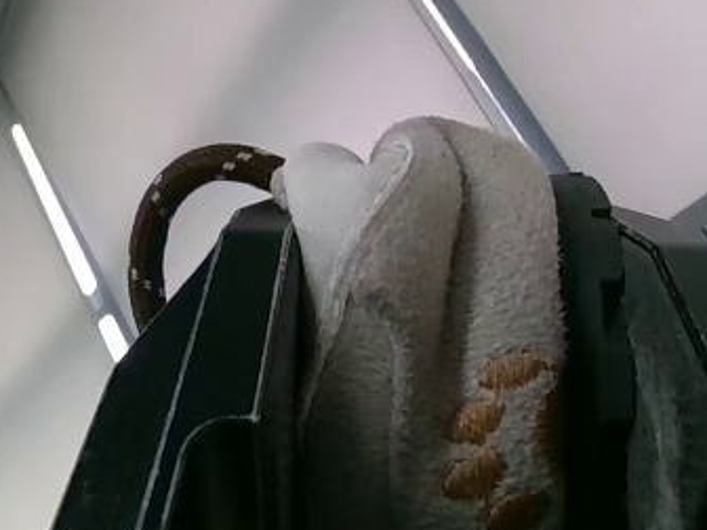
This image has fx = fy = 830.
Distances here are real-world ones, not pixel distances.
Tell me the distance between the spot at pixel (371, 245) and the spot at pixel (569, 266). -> about 2.0 centimetres
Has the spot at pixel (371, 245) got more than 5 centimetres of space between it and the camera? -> yes
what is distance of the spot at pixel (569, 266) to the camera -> about 7.8 centimetres
